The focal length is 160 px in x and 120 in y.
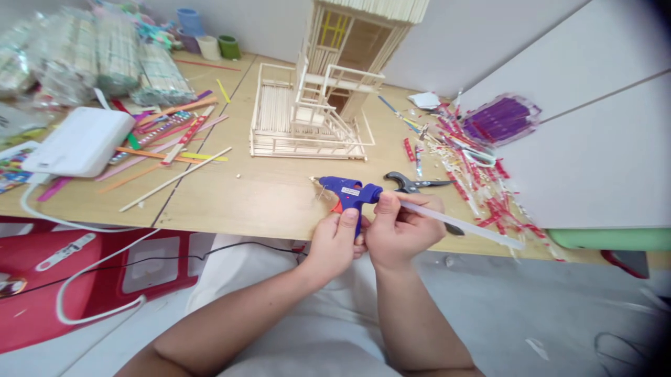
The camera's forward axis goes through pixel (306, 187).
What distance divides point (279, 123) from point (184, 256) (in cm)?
84.4

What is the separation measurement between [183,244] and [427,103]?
1.16m

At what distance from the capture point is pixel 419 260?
1.09 m

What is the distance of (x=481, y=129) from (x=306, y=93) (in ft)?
1.66

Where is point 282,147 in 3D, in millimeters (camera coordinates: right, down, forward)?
(-47, -102, 317)

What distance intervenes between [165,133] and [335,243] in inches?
14.27

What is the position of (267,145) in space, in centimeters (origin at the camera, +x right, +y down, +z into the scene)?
(-7.5, -10.7, 31.6)

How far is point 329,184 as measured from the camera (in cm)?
24.4

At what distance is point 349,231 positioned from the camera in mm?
194

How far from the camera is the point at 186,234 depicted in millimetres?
726

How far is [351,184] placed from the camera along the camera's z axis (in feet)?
0.71

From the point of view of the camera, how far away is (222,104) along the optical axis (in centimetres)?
34.4

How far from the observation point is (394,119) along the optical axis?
44.9cm

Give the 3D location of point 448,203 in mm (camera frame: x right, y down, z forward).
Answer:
(302, 44, 349)

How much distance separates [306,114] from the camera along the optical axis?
0.29 meters

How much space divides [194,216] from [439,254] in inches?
56.49

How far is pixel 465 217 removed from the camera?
0.34 meters
